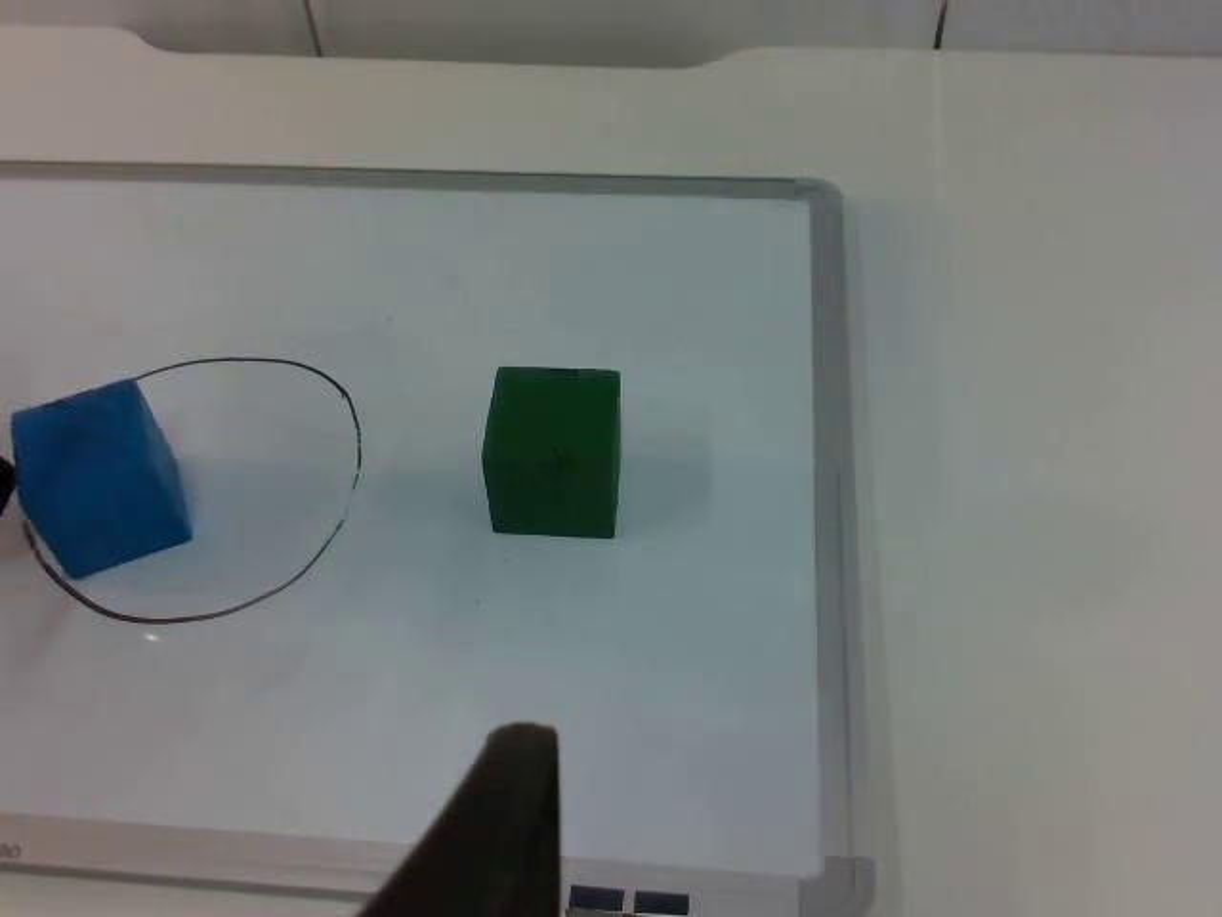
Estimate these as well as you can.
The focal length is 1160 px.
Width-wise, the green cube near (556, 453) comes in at 51 millimeters.
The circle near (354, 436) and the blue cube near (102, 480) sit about 109 millimeters from each other.
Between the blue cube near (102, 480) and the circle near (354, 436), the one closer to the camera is the blue cube.
